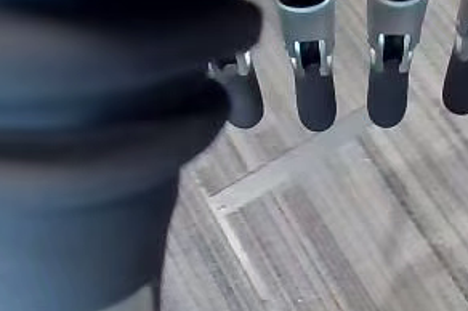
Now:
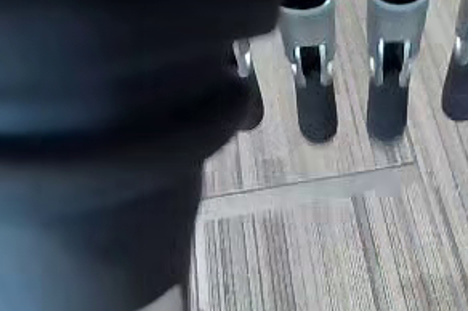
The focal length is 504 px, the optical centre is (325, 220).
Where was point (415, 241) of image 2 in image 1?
[436, 159]
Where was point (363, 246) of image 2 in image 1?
[388, 182]
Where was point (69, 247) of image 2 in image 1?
on the gripper
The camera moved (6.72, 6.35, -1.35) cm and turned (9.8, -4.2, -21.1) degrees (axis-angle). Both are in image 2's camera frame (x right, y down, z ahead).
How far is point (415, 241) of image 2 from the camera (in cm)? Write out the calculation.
In image 1: (436, 159)
Lens distortion: small
Corrected for the turn = (436, 159) rotated by (-9.8, 4.2, 21.1) degrees = (474, 295)
Disparity in x = 474 - 415 = 59 px
Pixels from centre = 474 - 325 = 149 px
Depth = (focal length * move right - pixels from centre * move ahead) / disparity = (504 * 6.72 - 149 * (-1.35)) / 59 = (3386.88 - (-201.15)) / 59 = 3588.03 / 59 = 60.8 cm
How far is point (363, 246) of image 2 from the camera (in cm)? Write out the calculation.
In image 1: (388, 182)
Lens distortion: small
Corrected for the turn = (388, 182) rotated by (-9.8, 4.2, 21.1) degrees = (419, 299)
Disparity in x = 419 - 363 = 56 px
Pixels from centre = 419 - 325 = 94 px
Depth = (focal length * move right - pixels from centre * move ahead) / disparity = (504 * 6.72 - 94 * (-1.35)) / 56 = (3386.88 - (-126.9)) / 56 = 3513.78 / 56 = 62.7 cm
